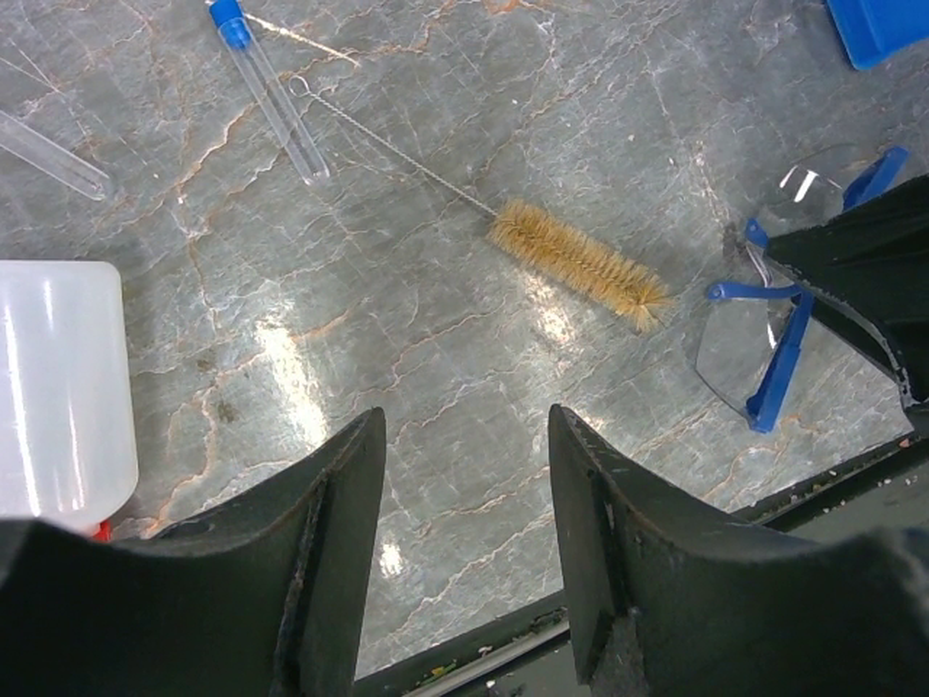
Query: If the white bottle near (x=68, y=465) were nudged away from the picture's centre line, which way would it travel, right or left?
Result: Left
Query: Consider two statements: the white bottle near (x=68, y=465) is to the right of the tan-bristled tube brush near (x=533, y=235), and the white bottle near (x=68, y=465) is to the left of the tan-bristled tube brush near (x=533, y=235). Which statement holds, the second claim or the first claim?
Result: The second claim
